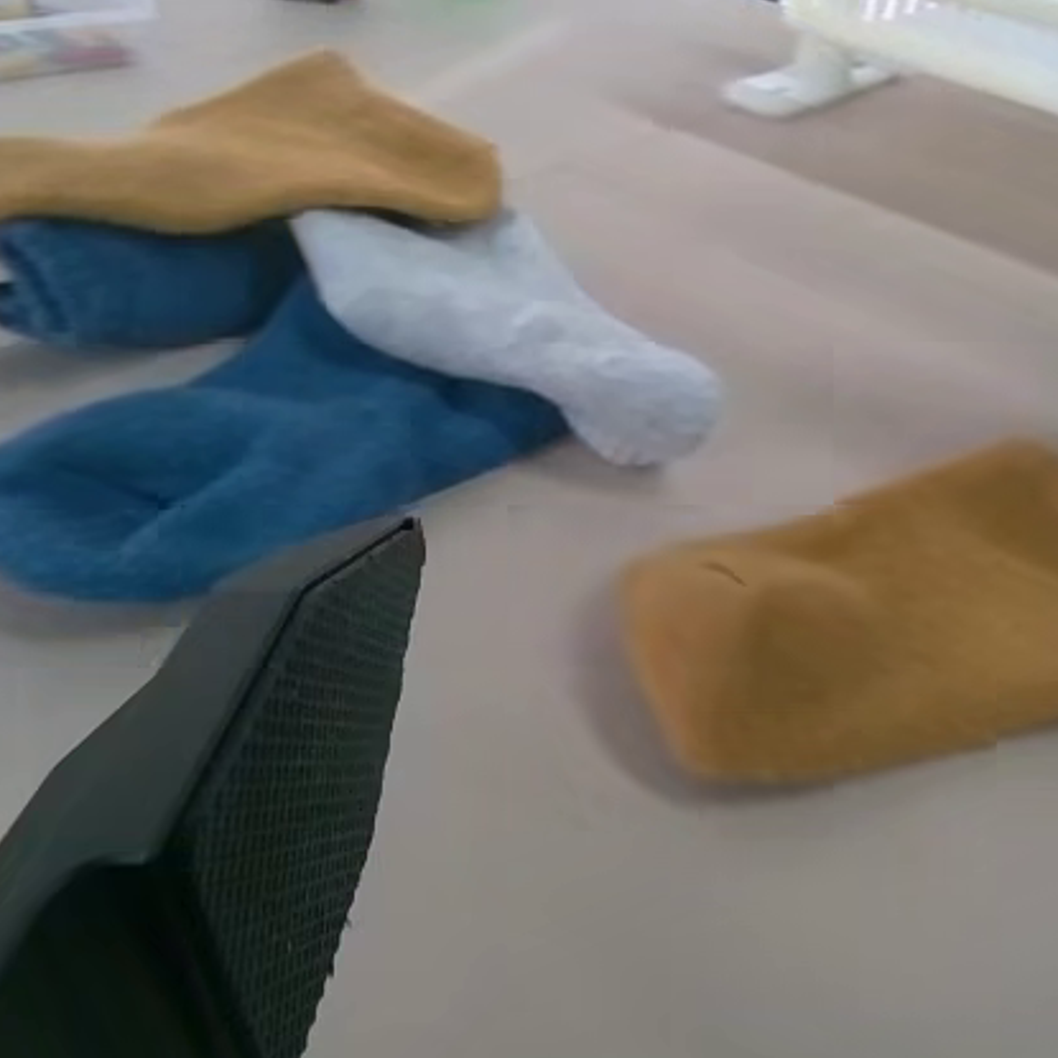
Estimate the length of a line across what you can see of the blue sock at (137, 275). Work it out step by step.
Actual size: about 3.2 cm
Endpoints: (136, 348), (138, 230)
Size in pixels = sqrt((138 - 136)^2 + (348 - 230)^2) = 118 px
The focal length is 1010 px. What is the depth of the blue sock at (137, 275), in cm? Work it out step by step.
Distance from the camera = focal length * actual size / size in pixels = 1010 * 3.2 / 118 = 27.4 cm
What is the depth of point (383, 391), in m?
0.264
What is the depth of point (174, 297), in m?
0.281
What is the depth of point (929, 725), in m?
0.211
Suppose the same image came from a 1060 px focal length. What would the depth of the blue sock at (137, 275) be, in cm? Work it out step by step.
Distance from the camera = focal length * actual size / size in pixels = 1060 * 3.2 / 118 = 28.7 cm
